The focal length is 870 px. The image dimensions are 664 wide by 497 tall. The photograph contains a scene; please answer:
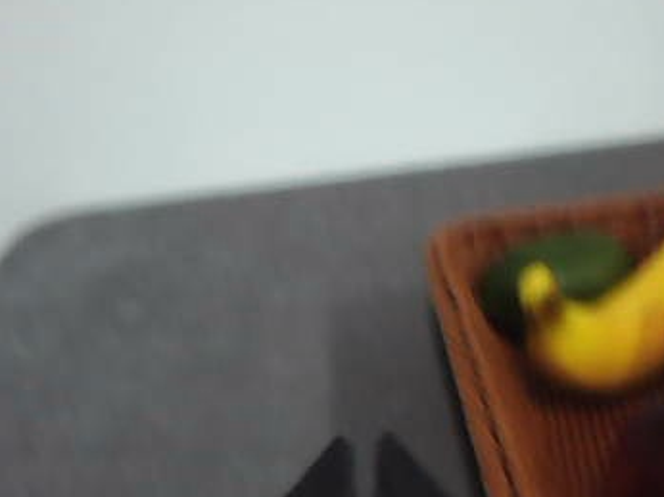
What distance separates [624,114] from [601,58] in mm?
55

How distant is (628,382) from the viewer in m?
0.389

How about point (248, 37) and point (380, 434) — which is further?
point (248, 37)

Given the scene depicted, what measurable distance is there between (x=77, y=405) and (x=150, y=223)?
270 millimetres

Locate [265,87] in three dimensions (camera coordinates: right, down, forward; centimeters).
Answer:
(-5.5, -13.4, 72.5)

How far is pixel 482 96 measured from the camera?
2.406 feet

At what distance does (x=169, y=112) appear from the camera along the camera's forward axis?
732 mm

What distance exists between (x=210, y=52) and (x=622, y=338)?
45.0cm

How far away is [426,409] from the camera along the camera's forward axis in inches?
17.02

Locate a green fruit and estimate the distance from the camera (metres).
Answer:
[586,258], 0.436 metres

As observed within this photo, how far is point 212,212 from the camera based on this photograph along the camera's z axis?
73.4 centimetres

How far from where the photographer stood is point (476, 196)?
68.7 centimetres

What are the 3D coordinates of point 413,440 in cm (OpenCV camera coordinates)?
(3.9, 9.1, 41.1)

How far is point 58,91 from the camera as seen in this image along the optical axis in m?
0.722

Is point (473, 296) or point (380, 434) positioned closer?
point (380, 434)

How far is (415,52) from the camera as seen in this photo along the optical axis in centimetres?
71.6

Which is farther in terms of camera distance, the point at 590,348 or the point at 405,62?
the point at 405,62

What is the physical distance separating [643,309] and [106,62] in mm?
489
